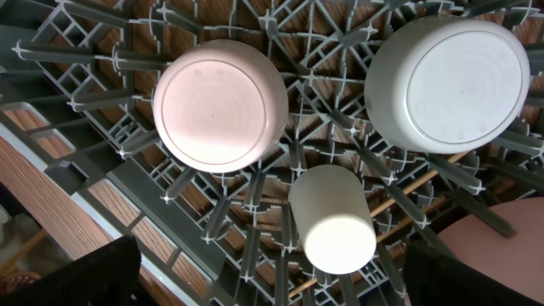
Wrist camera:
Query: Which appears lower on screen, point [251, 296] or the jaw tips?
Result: Point [251, 296]
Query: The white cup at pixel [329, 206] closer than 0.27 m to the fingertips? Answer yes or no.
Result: Yes
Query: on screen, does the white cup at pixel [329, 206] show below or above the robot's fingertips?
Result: Above
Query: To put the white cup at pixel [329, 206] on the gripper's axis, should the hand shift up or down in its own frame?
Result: Down
